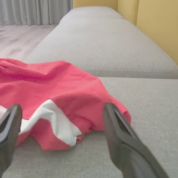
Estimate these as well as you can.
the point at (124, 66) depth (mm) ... 652
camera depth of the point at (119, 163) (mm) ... 85
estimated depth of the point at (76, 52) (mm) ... 720
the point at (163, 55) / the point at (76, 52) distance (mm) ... 309
